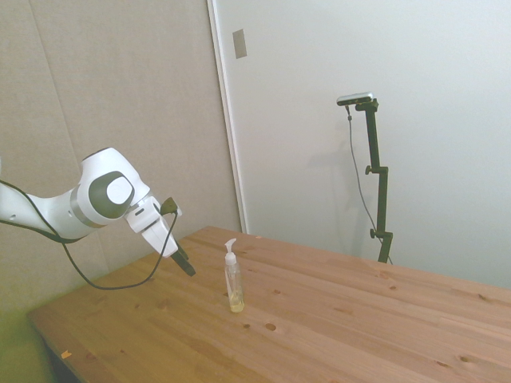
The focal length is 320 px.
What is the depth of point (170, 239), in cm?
68.0
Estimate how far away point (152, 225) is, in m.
0.674
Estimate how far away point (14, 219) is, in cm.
55.6
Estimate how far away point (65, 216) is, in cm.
60.3
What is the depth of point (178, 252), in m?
0.733
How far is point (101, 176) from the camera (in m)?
0.613
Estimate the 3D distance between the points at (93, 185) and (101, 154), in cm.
9.1
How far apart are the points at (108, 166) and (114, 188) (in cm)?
6.5
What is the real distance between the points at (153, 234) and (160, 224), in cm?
2.4
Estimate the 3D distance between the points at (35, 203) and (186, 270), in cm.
34.0
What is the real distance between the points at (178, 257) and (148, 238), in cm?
10.0
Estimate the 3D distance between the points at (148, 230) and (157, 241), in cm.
3.0
